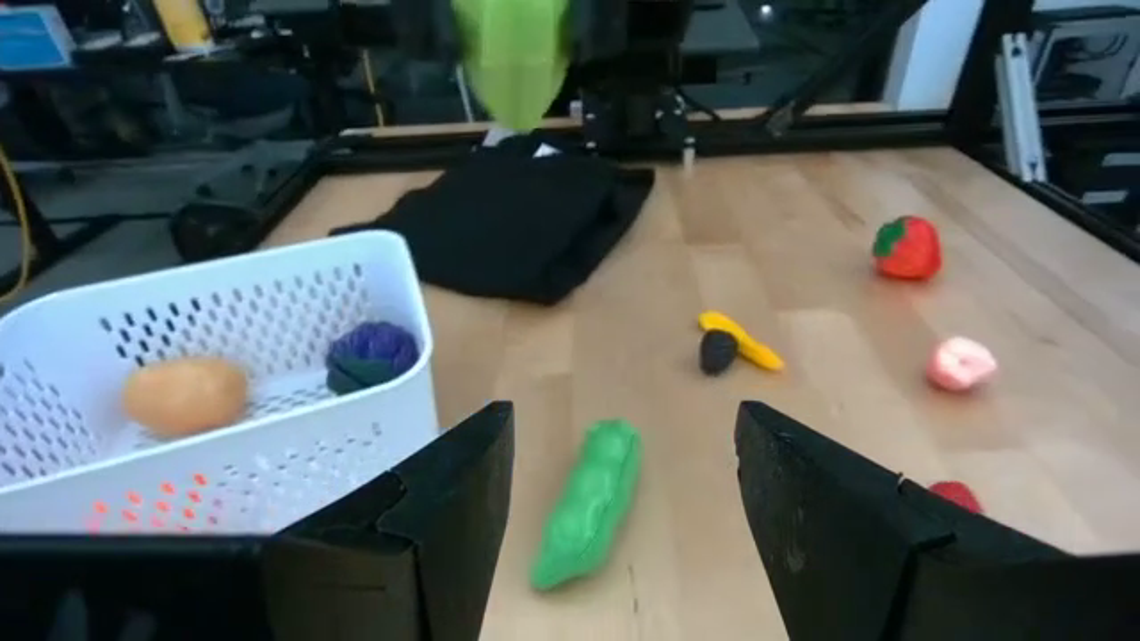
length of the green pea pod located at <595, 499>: 8.0 cm
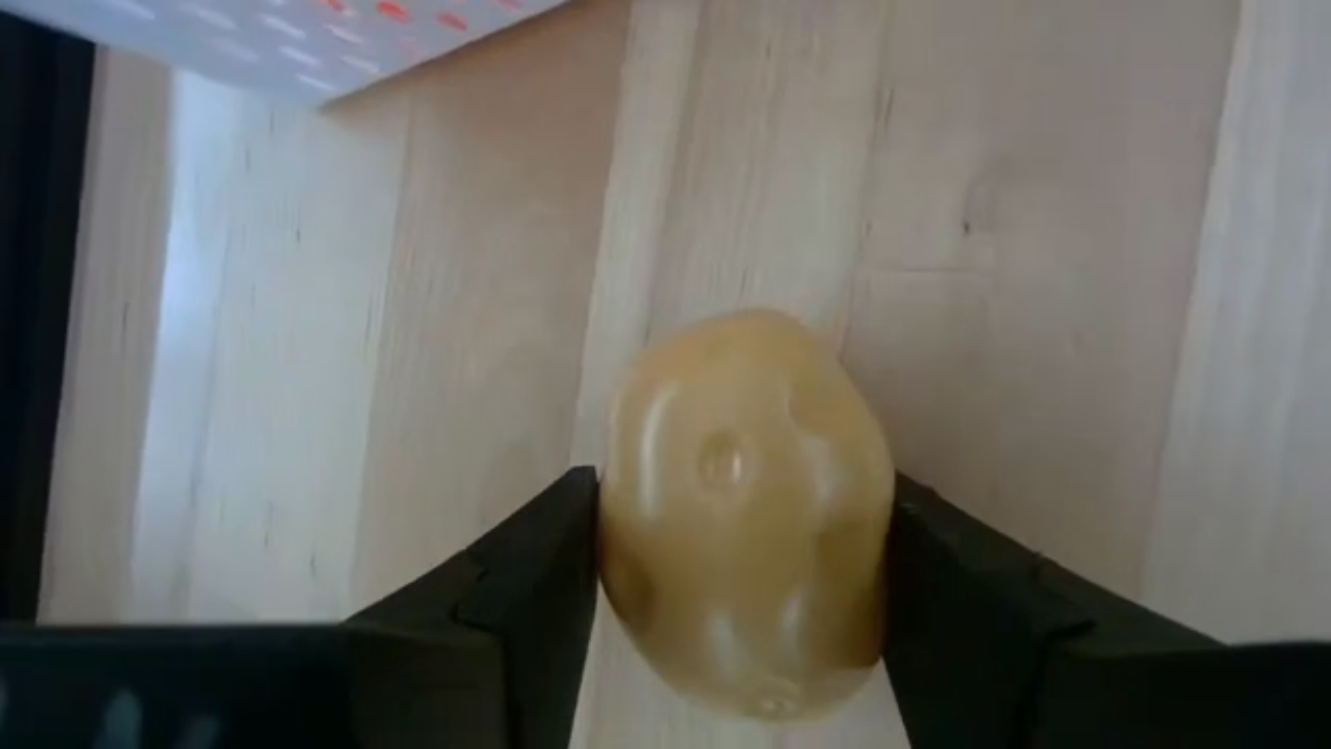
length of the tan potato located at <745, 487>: 5.1 cm
